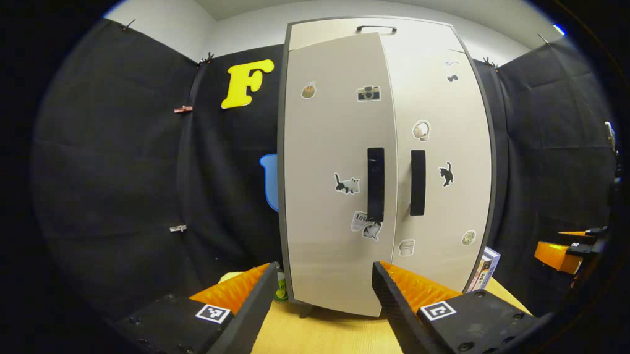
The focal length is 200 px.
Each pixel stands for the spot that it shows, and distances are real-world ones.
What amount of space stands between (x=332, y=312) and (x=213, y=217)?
759 millimetres

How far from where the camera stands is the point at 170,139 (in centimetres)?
81.3

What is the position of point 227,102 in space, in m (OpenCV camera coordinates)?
(-0.464, -0.445, 0.903)

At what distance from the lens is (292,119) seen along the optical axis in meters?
0.44

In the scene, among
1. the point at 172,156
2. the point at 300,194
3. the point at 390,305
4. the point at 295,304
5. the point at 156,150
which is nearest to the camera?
the point at 390,305

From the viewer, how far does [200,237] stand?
0.91 metres

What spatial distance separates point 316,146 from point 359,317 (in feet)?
2.00

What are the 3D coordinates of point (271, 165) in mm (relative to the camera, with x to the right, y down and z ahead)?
(-193, -59, 863)

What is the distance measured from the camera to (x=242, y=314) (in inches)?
2.86

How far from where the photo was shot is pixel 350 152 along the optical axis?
0.37 m

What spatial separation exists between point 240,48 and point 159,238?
1.33 metres

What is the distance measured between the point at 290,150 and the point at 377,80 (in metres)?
0.26

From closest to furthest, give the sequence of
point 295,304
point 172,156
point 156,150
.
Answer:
point 295,304
point 156,150
point 172,156

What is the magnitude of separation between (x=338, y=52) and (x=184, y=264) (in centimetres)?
127.3

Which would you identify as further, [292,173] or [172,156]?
[172,156]

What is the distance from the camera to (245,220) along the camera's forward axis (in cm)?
89.2

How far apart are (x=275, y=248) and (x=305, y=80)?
2.657 ft

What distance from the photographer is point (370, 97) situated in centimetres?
34.4

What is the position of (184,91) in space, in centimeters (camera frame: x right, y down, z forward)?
(-74.9, -54.5, 84.4)

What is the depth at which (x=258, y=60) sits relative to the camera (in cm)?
89.7

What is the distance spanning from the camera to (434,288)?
0.09 metres

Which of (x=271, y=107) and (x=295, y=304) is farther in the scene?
(x=271, y=107)

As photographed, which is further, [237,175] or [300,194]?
[237,175]
